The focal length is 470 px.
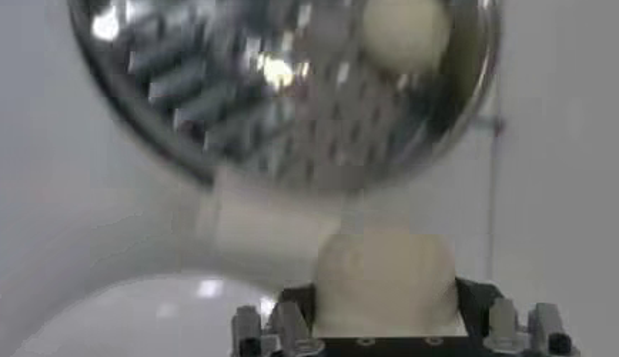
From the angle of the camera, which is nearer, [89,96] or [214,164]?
[214,164]

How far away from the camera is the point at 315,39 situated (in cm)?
37.5

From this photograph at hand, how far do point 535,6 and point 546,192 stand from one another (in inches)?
9.87

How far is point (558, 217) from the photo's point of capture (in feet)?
1.740

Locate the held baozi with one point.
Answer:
(382,272)

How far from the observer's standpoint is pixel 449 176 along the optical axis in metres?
0.572

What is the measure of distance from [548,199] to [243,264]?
1.204 ft

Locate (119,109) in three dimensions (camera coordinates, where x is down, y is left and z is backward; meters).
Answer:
(-0.046, 0.125, -0.329)

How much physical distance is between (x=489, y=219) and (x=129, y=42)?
0.456 metres

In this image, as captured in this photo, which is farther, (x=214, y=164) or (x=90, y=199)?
(x=90, y=199)

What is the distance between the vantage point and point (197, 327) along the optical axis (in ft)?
1.478

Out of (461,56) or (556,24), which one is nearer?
(461,56)

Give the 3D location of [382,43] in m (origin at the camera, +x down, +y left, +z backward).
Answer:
(-0.102, -0.056, -0.354)

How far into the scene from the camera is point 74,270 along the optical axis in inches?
17.25

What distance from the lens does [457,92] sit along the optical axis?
360mm

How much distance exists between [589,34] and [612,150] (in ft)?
0.459

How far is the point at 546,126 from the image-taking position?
551mm

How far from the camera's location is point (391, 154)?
0.371 metres
